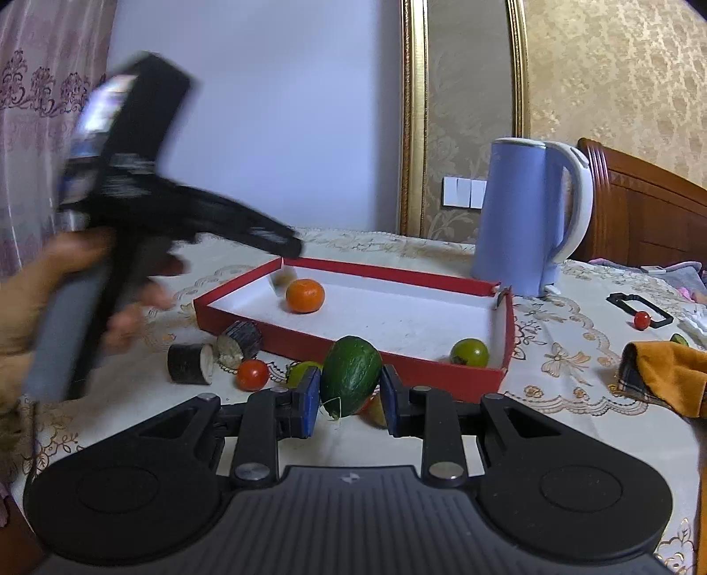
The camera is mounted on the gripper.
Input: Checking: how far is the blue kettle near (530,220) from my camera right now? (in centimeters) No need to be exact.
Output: 41 centimeters
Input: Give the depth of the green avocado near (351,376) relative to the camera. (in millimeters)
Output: 132 millimeters
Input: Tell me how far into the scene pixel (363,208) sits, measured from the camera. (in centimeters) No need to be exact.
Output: 108 centimeters
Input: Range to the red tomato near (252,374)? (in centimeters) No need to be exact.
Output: 25 centimeters
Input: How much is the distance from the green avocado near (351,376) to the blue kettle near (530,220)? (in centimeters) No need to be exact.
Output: 40 centimeters
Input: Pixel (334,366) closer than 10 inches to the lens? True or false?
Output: true
